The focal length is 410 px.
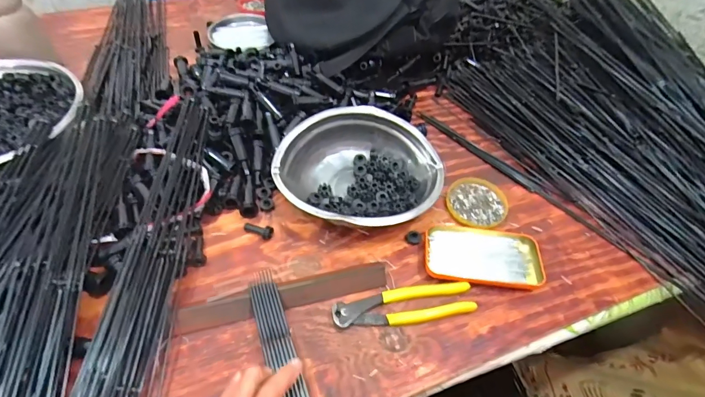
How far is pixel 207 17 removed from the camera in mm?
902

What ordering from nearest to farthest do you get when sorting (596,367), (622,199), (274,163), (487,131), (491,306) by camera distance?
1. (491,306)
2. (274,163)
3. (622,199)
4. (487,131)
5. (596,367)

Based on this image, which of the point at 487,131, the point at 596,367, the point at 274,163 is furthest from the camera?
the point at 596,367

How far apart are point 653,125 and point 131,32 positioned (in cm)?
94.1

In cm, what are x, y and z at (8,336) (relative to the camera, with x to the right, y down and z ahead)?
(-32.7, 13.2, 38.5)

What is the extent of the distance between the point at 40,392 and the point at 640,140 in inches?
31.52

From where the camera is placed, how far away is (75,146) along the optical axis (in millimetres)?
507

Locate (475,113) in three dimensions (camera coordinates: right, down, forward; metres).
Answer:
(0.216, -0.150, 0.709)

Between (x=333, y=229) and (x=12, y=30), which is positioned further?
(x=12, y=30)

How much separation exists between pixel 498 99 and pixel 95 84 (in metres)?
0.695

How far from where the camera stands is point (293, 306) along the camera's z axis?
46.9 cm

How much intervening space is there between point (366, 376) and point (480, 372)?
131 mm

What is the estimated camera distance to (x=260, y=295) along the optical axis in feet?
1.476

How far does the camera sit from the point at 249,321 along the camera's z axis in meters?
0.453

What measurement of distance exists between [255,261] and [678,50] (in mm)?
751

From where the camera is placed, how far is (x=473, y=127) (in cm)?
68.3

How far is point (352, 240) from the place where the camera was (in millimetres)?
532

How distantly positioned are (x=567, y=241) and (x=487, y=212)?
114 millimetres

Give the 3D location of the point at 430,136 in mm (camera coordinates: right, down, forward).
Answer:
(128, -102, 666)

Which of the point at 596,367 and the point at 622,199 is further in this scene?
the point at 596,367

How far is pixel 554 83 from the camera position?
0.668m

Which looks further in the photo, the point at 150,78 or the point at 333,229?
the point at 150,78

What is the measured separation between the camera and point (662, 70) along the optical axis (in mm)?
637
